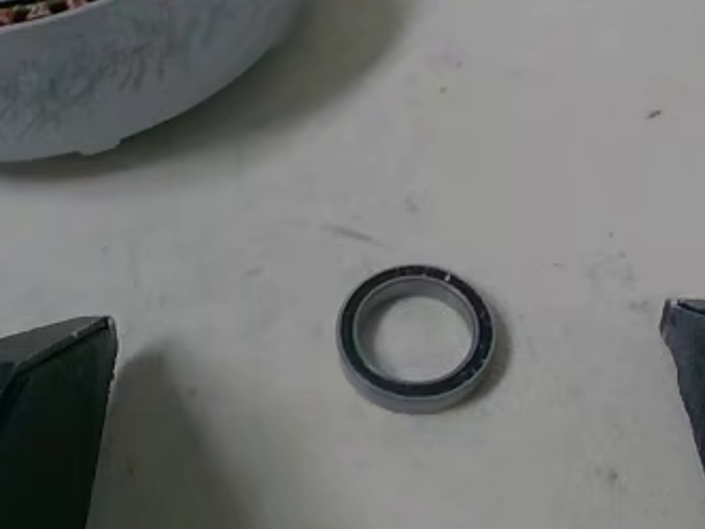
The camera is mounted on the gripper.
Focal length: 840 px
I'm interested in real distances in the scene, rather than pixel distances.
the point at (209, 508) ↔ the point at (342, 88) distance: 70 mm
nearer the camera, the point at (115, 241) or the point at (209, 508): the point at (209, 508)
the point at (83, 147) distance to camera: 122 mm
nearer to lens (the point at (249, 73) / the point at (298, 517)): the point at (298, 517)
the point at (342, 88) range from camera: 136 mm
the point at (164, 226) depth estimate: 122 mm
